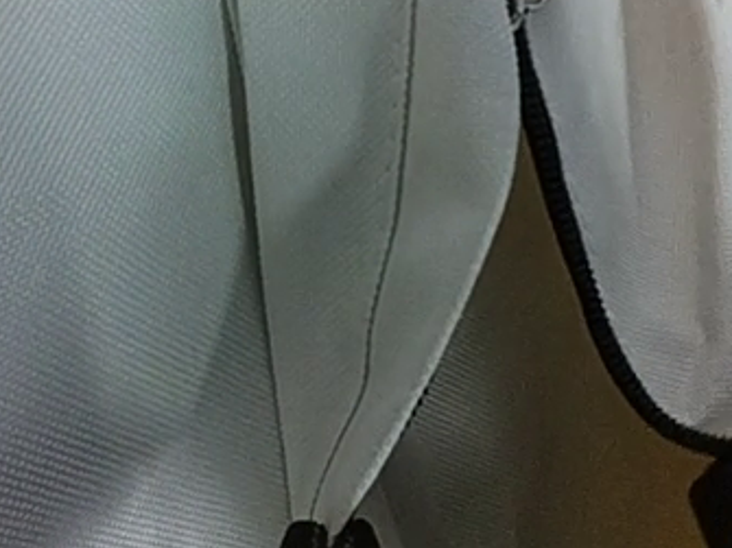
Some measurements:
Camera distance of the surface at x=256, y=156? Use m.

About 0.104 meters.

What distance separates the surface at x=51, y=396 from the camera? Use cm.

About 8.6 centimeters.

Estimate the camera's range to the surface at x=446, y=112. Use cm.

About 9.1 centimeters.

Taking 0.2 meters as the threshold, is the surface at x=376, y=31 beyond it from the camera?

No.

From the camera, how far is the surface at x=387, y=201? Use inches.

About 3.8 inches.

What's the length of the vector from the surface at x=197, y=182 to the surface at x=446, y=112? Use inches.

About 1.4 inches.

